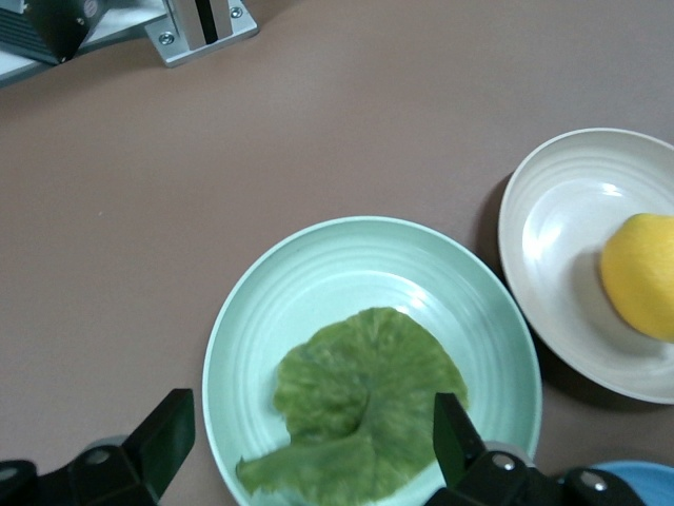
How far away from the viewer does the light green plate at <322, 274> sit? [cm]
27.1 cm

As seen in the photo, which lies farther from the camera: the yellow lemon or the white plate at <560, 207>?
the white plate

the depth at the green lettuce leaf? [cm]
24.6 cm

